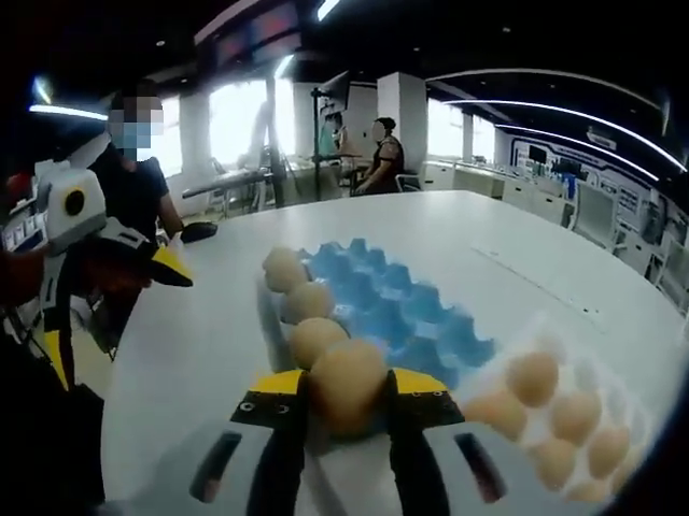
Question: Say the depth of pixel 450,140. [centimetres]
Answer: approximately 478.9 cm

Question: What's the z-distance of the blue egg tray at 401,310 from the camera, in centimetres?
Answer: approximately 18.7 cm

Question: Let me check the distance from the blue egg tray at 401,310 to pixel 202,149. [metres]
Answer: approximately 4.615 m

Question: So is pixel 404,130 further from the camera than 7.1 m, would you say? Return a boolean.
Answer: false

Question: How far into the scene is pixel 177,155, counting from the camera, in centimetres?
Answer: approximately 297.1 cm

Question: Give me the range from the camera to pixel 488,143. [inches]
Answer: approximately 204.8 in

